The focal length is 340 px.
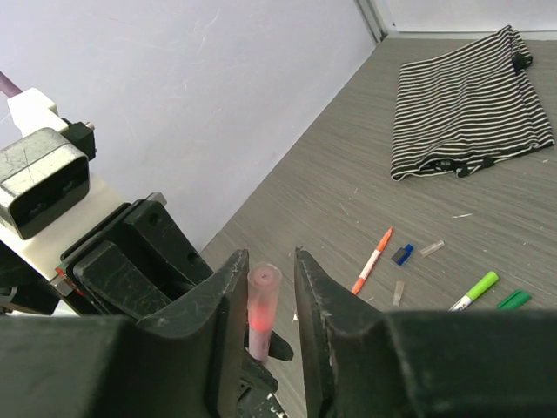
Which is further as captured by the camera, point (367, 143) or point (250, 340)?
point (367, 143)

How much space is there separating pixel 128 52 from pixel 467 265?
0.65m

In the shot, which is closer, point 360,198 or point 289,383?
point 289,383

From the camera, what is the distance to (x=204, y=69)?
27.32 inches

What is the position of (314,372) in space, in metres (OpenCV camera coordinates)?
(0.007, 0.029, 0.062)

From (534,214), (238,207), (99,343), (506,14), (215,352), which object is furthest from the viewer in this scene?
(238,207)

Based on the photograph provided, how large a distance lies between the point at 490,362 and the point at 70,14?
717 mm

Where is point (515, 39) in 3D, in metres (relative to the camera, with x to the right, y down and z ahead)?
(0.401, -0.287, 0.560)

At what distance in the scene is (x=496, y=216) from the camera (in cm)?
44.7

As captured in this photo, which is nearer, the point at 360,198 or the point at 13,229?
the point at 13,229

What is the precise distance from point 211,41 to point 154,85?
0.472 feet

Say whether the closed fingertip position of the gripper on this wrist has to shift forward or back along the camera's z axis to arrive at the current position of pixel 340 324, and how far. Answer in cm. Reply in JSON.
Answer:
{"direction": "back", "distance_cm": 8.1}

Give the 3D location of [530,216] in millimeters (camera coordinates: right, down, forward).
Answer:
(321, 4, 423)

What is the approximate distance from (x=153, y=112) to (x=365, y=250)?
19.11 inches

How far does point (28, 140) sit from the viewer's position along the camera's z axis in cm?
15.3

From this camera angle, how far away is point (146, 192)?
74.2cm

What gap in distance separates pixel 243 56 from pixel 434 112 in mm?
401

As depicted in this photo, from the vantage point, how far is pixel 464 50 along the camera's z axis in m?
0.62

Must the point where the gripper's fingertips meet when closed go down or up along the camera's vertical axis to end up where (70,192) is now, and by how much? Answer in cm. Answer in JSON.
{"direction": "up", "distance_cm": 2.8}

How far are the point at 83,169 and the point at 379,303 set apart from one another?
1.390ft

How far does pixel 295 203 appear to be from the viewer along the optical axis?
2.275ft

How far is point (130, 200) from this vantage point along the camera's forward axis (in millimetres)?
732

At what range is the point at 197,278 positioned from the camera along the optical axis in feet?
0.66

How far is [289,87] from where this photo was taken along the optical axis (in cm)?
80.4

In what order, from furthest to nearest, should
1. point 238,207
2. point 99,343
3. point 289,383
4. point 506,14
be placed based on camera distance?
point 238,207 → point 506,14 → point 289,383 → point 99,343

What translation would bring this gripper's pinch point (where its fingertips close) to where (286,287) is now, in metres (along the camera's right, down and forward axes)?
(0.025, 0.112, 0.445)

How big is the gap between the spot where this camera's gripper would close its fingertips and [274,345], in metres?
0.07
